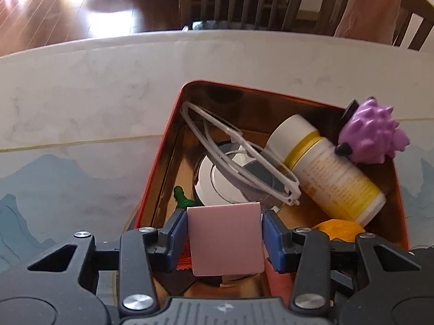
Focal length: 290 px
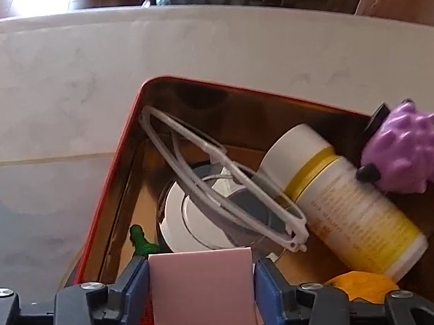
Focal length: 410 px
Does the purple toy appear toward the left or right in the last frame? right
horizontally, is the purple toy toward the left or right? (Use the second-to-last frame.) right
